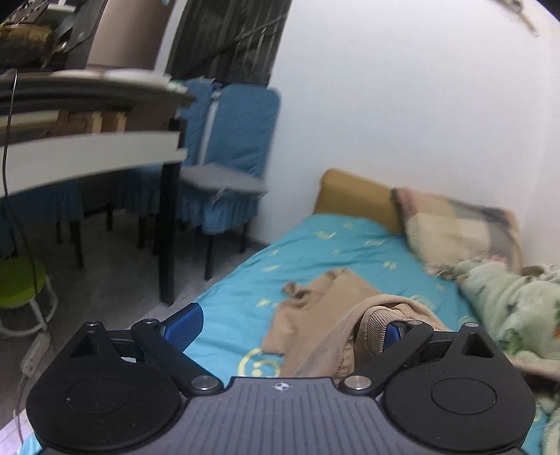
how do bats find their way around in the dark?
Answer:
most of them make high-pitched sounds and listen for the echoes.
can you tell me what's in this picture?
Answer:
a black gripper is over a bed with a teal patterned sheet and some pillows, with a table and blue-covered chairs off to the left in a room with a bright window.
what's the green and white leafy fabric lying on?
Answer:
the bed
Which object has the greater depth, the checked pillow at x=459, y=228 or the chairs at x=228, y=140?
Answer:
I'd go with the chairs.
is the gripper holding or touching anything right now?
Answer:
it looks like it's pinching a bunched-up part of the patterned fabric.
